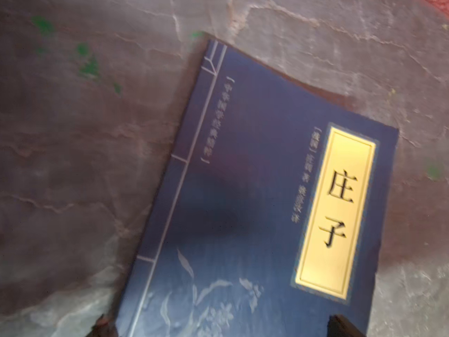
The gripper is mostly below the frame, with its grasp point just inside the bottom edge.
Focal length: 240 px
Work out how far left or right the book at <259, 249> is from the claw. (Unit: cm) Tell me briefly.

It comes to 2.0 centimetres to the right.

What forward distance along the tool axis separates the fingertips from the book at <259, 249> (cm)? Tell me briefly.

Roughly 4.2 centimetres.

